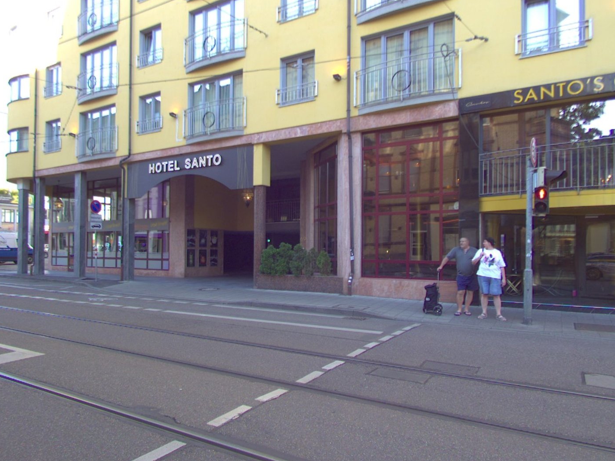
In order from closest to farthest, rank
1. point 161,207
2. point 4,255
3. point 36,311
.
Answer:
point 36,311
point 161,207
point 4,255

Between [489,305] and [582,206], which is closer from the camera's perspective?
[489,305]

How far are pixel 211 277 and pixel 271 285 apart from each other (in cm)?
772

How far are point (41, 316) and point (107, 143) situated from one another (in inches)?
447

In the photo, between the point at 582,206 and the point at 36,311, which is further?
the point at 582,206

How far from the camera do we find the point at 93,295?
14.5 metres

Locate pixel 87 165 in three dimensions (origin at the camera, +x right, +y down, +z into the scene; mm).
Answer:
(-10153, -2910, 19640)

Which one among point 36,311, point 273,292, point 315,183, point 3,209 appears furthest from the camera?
point 3,209

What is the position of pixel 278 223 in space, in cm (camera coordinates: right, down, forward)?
(-149, -35, 2215)

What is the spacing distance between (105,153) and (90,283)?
5551 millimetres

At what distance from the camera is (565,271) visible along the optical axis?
22.1 metres

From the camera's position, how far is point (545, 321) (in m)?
9.57

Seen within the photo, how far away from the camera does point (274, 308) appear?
11587 mm

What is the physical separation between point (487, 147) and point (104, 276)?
1852 cm

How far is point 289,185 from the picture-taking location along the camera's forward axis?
894 inches

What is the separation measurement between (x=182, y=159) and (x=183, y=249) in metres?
5.19

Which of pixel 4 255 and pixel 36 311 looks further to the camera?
pixel 4 255

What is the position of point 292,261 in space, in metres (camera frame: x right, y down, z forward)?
(-0.52, 1.00, 14.32)

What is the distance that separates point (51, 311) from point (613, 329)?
1191 centimetres

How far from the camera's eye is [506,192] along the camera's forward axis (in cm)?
1153

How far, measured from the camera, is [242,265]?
31.5 meters

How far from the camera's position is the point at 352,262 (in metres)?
13.2

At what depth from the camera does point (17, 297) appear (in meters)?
13.1
